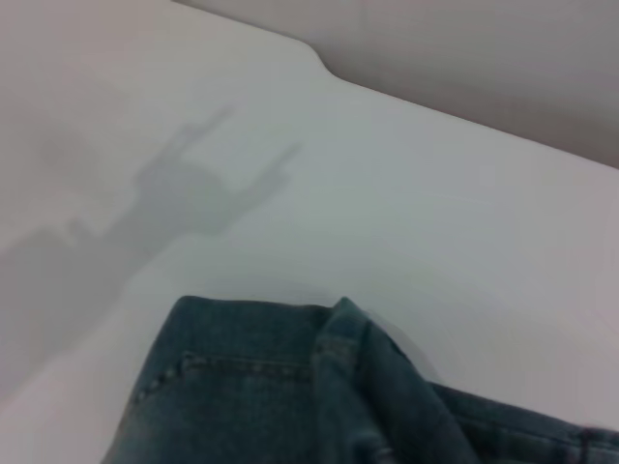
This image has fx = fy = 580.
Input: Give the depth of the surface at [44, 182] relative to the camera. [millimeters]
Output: 421 mm or so.
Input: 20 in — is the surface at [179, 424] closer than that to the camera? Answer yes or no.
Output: Yes.
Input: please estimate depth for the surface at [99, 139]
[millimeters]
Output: About 440 mm from the camera.
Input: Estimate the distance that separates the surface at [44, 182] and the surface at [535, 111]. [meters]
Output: Around 0.340 m.
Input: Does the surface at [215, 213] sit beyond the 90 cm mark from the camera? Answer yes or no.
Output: No.
